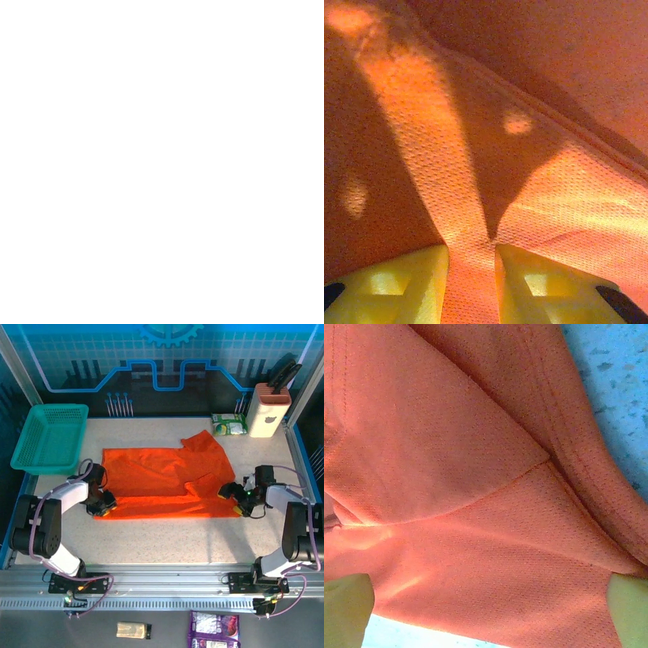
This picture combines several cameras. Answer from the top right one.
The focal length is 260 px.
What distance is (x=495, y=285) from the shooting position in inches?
3.91

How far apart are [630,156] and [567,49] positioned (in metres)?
0.046

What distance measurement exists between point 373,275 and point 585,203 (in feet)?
0.223

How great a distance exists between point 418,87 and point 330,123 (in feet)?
0.076

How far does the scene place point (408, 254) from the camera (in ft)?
0.256

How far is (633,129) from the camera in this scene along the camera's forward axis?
0.090 m

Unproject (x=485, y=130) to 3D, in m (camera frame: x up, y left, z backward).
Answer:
(0.009, 0.000, -0.072)

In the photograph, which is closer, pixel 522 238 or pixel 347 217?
pixel 347 217

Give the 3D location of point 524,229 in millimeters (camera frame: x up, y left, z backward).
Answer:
(-23, -13, -90)

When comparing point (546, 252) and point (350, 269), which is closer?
point (350, 269)

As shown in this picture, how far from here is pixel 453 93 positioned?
0.065 meters

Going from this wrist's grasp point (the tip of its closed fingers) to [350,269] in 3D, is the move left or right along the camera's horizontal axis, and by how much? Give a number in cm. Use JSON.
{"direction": "left", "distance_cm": 3.4}

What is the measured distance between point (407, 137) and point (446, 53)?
2.3cm

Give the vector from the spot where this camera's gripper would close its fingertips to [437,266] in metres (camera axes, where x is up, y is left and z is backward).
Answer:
(0.004, 0.008, 0.019)

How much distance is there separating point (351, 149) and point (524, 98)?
47 millimetres

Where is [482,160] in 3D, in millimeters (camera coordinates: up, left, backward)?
(0, 1, -77)

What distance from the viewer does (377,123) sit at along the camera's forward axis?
64mm

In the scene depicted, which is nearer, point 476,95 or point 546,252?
point 476,95

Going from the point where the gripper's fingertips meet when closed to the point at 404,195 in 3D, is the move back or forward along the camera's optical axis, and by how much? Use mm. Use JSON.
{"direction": "back", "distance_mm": 19}

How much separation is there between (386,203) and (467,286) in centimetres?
4.7

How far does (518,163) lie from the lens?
0.258 feet

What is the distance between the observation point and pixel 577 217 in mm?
92

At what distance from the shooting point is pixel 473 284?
0.316ft

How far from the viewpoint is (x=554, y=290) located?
73mm

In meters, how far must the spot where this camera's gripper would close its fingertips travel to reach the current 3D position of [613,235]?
0.055
